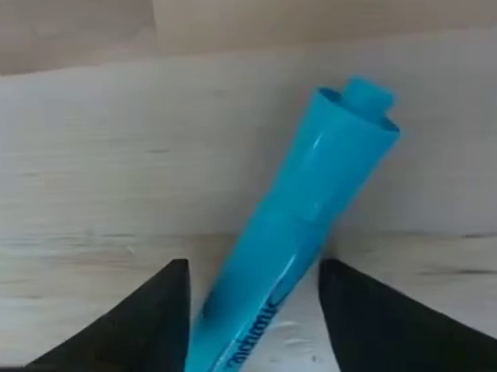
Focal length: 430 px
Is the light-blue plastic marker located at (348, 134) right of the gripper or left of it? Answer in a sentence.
In the photo, the light-blue plastic marker located at (348, 134) is found to the right of the gripper.
